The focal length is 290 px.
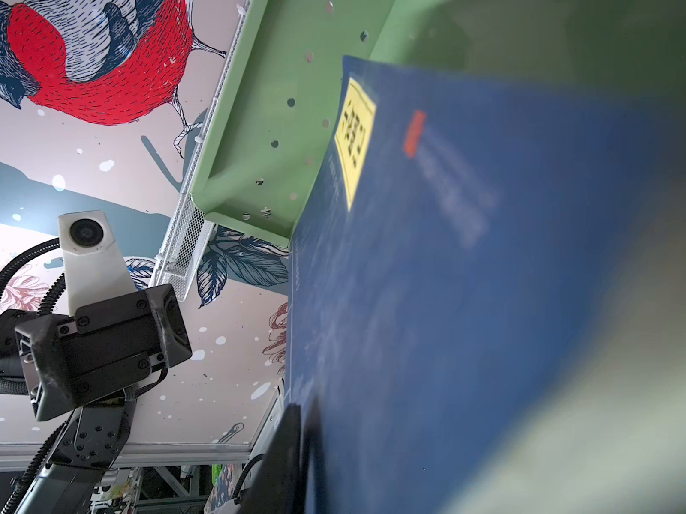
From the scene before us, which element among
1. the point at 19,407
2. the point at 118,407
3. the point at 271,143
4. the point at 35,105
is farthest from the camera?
the point at 19,407

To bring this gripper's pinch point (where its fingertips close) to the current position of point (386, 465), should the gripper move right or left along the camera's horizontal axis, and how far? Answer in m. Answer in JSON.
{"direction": "right", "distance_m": 0.017}

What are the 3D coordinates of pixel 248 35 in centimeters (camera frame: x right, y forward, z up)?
(-5.9, 17.4, 12.8)

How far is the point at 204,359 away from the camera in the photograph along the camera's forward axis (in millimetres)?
668

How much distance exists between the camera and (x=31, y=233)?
17.66 inches

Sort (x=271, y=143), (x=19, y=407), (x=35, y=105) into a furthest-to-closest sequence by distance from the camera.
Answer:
(x=19, y=407) → (x=35, y=105) → (x=271, y=143)

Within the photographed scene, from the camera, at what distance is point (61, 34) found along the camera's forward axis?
0.374m

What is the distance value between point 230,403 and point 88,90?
27.41 inches

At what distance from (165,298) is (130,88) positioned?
0.390 m

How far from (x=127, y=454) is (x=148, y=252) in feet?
1.641

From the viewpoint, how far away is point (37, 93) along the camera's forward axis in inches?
15.24

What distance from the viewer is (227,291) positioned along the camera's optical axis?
62.0cm

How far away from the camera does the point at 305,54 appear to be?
7.69 inches

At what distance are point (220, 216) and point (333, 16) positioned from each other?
6.06 inches

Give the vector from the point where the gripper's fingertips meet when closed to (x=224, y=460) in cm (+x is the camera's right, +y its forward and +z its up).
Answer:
(-32.6, 69.1, -48.0)

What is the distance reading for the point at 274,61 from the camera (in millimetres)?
190

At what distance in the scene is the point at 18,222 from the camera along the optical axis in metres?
0.436

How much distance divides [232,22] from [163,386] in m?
0.714

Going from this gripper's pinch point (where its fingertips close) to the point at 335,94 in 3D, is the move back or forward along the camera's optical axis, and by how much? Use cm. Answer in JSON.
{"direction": "forward", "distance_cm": 11.9}

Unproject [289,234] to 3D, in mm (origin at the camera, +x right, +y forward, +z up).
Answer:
(-48, 250, 19)

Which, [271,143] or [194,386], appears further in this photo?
[194,386]

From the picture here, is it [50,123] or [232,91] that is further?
[50,123]

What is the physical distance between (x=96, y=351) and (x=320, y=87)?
257 mm

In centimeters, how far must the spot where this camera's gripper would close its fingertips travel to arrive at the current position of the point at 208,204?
17.7

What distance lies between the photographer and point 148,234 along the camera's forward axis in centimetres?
52.3

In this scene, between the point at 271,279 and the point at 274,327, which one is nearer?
the point at 271,279

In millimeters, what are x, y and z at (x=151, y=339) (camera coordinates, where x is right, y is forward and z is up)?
(-166, 239, -67)
